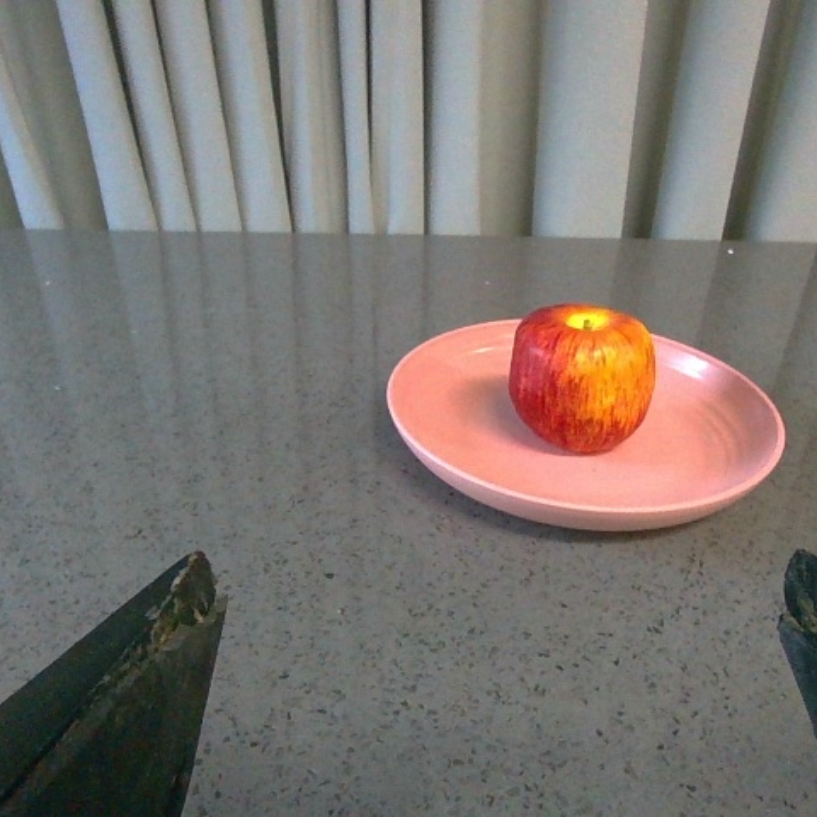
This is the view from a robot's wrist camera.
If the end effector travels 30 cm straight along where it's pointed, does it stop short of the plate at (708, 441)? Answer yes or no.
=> no
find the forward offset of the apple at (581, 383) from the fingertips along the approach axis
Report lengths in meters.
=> roughly 0.184 m
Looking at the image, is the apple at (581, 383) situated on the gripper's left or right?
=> right
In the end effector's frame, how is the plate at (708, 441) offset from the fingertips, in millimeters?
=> right 133 mm, down 111 mm and forward 211 mm
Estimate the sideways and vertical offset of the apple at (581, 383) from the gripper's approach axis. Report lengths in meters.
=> right 0.058 m and down 0.064 m
